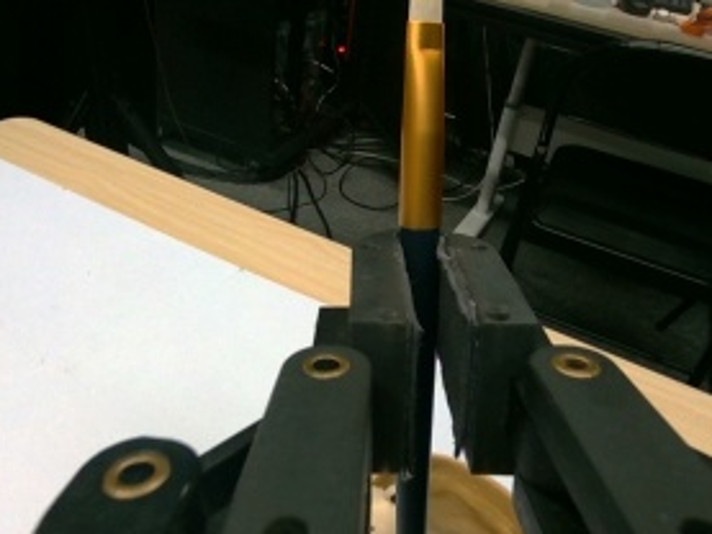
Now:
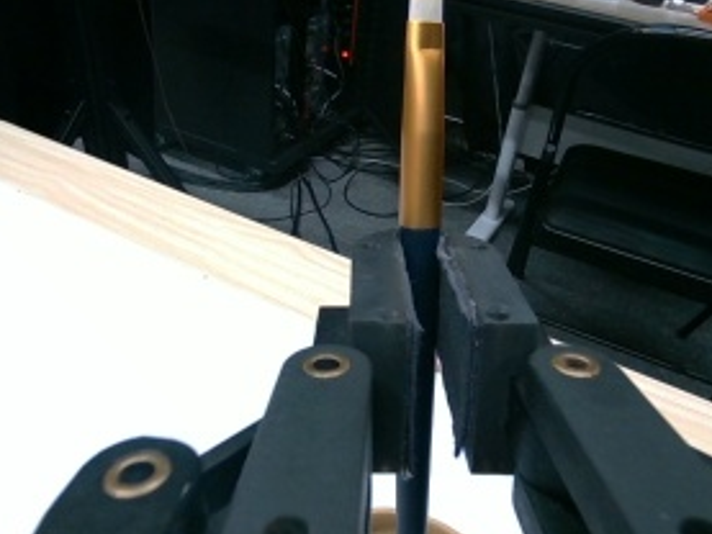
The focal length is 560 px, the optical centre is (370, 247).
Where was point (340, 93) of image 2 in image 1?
[336, 88]
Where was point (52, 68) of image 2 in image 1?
[56, 58]
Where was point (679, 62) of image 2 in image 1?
[662, 75]
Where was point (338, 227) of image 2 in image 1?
[333, 219]
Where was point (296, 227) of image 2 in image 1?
[294, 218]
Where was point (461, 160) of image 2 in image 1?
[453, 155]
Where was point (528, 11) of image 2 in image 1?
[523, 20]
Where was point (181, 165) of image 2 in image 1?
[182, 157]
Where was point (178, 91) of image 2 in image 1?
[179, 83]
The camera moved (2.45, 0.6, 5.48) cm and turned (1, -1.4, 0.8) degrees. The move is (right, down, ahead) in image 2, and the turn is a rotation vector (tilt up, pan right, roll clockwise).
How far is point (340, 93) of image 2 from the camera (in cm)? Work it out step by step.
In image 1: (336, 88)
Lens distortion: small
Without the rotation = (336, 88) rotated by (-1, 1.4, -0.8) degrees = (348, 99)
Shift in x = 348 - 340 = 8 px, too small to triangulate
Depth ~ 207.7 cm
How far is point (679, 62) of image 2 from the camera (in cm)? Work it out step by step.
In image 1: (662, 75)
Lens distortion: small
Without the rotation = (662, 75) rotated by (-1, 1.4, -0.8) degrees = (676, 79)
Shift in y = 79 - 62 = 17 px
Pixels from centre = 79 - 247 = -168 px
Depth = (focal length * move down - pixels from centre * move ahead) / shift = (560 * 0.6 - (-168) * 5.48) / 17 = (336 - (-920.64)) / 17 = 1256.64 / 17 = 73.9 cm
